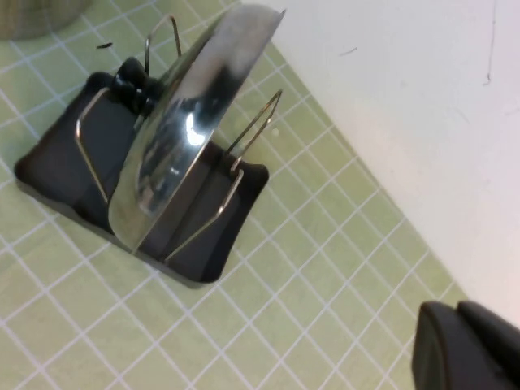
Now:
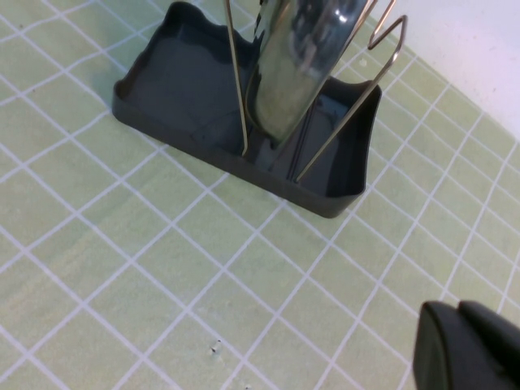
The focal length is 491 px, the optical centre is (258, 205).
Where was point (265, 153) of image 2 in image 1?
hidden
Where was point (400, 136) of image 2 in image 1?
[289, 210]
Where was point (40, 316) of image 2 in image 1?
out of view
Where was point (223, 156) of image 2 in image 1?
[102, 232]
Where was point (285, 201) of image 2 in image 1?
[157, 271]
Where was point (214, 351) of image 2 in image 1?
out of view
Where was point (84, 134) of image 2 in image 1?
out of view
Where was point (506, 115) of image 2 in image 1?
[400, 194]
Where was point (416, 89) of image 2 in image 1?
[320, 161]
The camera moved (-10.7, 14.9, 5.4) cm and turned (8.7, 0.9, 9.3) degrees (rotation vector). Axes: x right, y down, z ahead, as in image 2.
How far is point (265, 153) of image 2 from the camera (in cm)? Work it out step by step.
In image 1: hidden, so can't triangulate
Estimated depth ~ 41.0 cm
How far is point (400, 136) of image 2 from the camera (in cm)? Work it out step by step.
In image 1: (289, 210)
Lens distortion: small
Without the rotation = (289, 210) rotated by (-8.7, -0.9, -9.3) degrees = (288, 280)
Shift in y = 280 - 136 = 144 px
Pixels from centre = 280 - 205 = 75 px
Depth = (focal length * move down - pixels from centre * move ahead) / shift = (491 * 14.9 - 75 * 5.4) / 144 = (7315.9 - 405) / 144 = 6910.9 / 144 = 48.0 cm
